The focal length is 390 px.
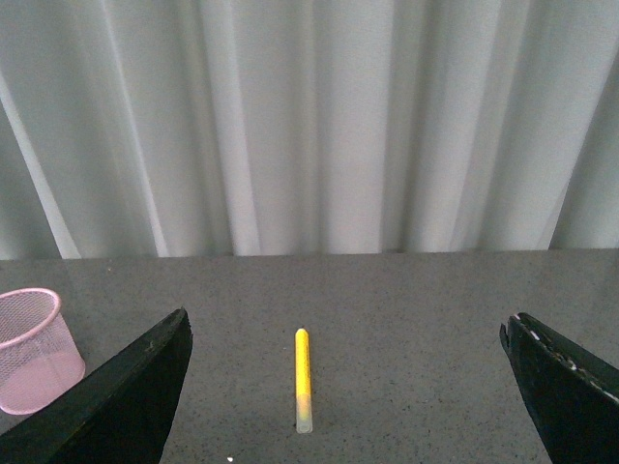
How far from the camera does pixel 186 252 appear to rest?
668 mm

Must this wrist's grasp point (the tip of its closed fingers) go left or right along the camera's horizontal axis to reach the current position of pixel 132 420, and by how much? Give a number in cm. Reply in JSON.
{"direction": "left", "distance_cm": 4.2}

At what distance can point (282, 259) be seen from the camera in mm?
637

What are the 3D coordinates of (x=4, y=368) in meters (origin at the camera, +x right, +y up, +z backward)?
(-0.268, -0.116, -0.335)

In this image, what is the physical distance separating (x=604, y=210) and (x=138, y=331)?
74.2 centimetres

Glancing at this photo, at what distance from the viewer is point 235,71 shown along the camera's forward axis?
50.2 cm

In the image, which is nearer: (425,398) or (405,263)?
(425,398)

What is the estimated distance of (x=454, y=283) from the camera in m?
0.575

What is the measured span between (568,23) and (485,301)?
0.383 metres

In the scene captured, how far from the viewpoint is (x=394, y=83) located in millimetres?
530

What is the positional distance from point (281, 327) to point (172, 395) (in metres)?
0.413

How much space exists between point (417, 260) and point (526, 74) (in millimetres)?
316

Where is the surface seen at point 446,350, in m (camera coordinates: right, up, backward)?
(0.163, -0.136, -0.458)

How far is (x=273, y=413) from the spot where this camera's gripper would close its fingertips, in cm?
32.8

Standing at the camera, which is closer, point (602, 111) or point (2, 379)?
point (2, 379)

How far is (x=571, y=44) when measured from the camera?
0.506m

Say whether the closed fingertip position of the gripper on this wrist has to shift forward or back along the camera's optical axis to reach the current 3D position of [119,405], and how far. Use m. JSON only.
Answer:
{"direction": "back", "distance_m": 0.031}

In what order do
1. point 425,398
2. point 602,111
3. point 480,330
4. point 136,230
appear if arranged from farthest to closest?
point 136,230
point 602,111
point 480,330
point 425,398

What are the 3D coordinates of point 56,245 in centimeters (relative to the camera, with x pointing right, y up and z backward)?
(-43.9, -1.5, -66.1)

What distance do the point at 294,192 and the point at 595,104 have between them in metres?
0.448

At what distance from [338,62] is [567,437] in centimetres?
51.9

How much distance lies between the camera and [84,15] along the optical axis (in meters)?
0.500

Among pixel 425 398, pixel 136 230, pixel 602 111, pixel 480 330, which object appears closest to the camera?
pixel 425 398

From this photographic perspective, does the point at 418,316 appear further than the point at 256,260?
No

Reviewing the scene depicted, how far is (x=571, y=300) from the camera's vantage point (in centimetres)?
54.0

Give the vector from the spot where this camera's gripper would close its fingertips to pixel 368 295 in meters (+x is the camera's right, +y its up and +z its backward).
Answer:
(0.077, -0.062, -0.452)

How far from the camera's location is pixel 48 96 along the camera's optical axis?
519mm
